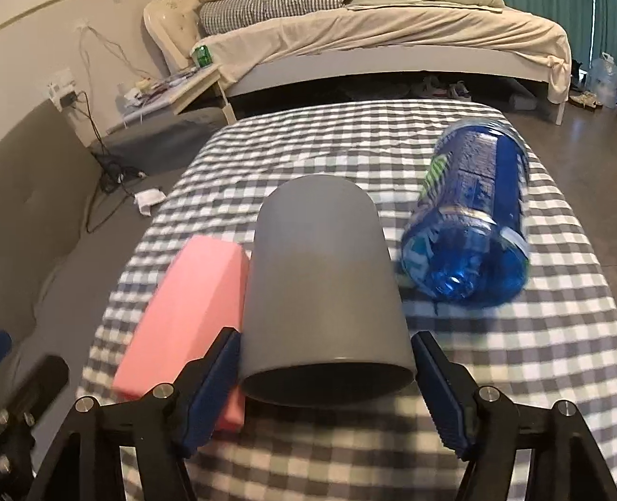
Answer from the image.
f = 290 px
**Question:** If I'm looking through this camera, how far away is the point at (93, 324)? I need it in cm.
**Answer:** about 48.4 cm

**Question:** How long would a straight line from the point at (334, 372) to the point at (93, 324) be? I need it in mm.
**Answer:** about 599 mm

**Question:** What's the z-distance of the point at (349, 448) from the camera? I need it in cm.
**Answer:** about 11.5 cm

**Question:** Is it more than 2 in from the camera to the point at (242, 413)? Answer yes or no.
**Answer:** yes

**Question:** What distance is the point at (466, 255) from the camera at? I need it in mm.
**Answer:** about 117 mm

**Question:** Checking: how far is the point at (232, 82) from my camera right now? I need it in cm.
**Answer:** about 128.3 cm

